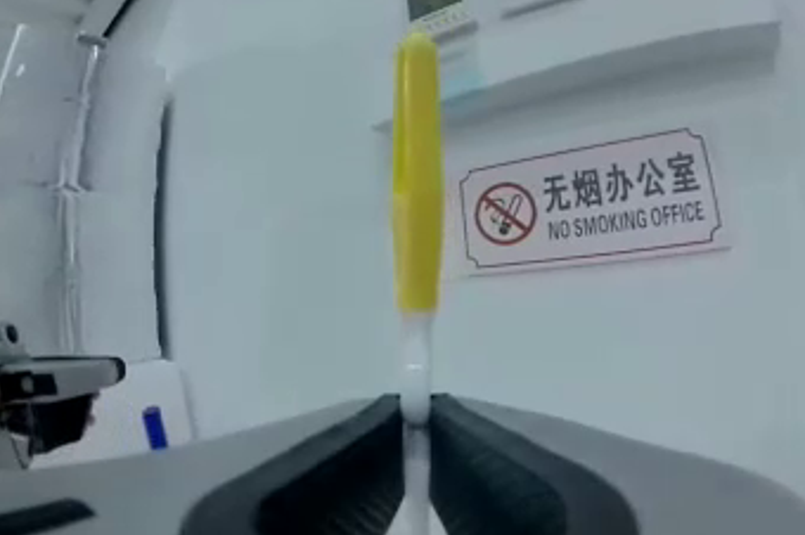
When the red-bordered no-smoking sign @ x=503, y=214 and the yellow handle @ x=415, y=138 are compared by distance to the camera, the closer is the yellow handle.
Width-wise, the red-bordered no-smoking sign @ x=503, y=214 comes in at 6.2 centimetres.
